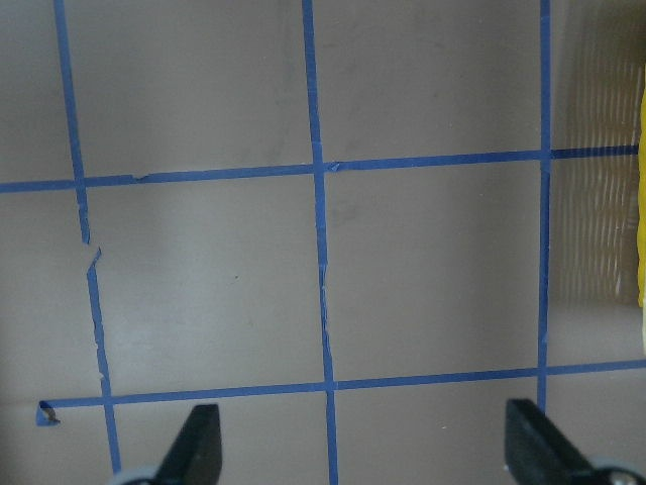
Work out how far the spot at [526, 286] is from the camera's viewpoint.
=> In camera coordinates, the spot at [526, 286] has a depth of 50.9cm.
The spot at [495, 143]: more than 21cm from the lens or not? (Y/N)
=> Y
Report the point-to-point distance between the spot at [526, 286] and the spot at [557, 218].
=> The spot at [526, 286] and the spot at [557, 218] sit about 7.9cm from each other.
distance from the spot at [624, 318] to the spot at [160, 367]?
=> The spot at [160, 367] lies at a distance from the spot at [624, 318] of about 51.3cm.
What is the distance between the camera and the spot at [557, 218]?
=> The distance from the camera to the spot at [557, 218] is 49.8cm.
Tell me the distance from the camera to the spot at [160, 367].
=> Relative to the camera, the spot at [160, 367] sits at a depth of 51.3cm.
